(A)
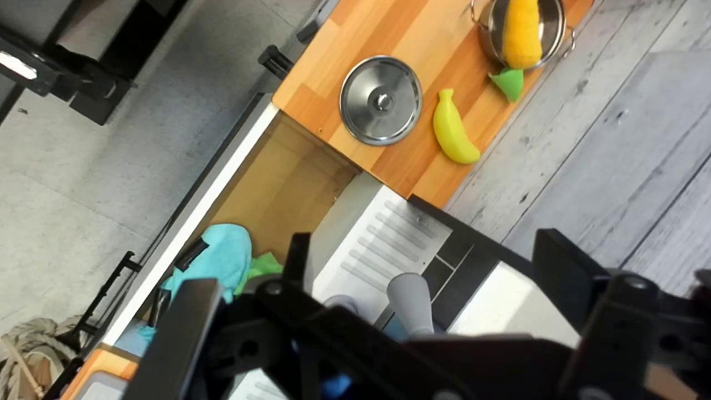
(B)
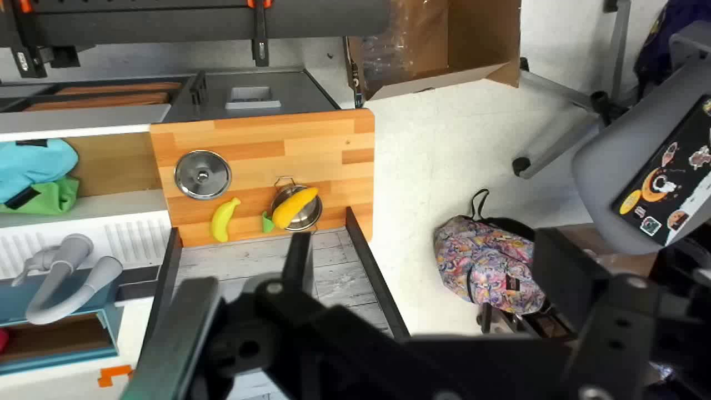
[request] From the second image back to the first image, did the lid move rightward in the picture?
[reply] yes
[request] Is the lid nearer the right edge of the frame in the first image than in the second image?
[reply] yes
